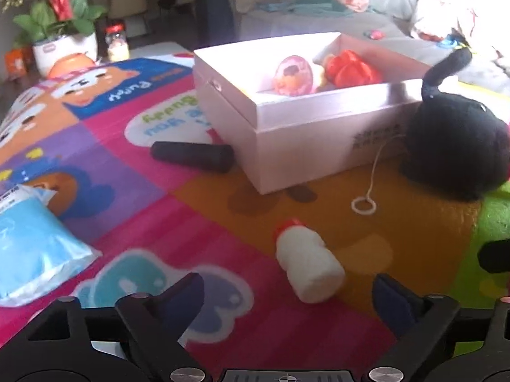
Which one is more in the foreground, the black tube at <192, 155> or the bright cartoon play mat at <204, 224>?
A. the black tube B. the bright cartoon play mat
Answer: B
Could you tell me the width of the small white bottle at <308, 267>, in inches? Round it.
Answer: 1 in
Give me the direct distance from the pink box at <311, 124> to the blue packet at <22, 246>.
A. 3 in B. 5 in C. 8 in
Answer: C
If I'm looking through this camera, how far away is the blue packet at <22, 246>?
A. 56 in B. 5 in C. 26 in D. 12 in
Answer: B
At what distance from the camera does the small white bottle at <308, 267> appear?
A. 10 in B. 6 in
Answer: B
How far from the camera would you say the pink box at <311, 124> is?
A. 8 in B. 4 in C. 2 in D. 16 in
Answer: A
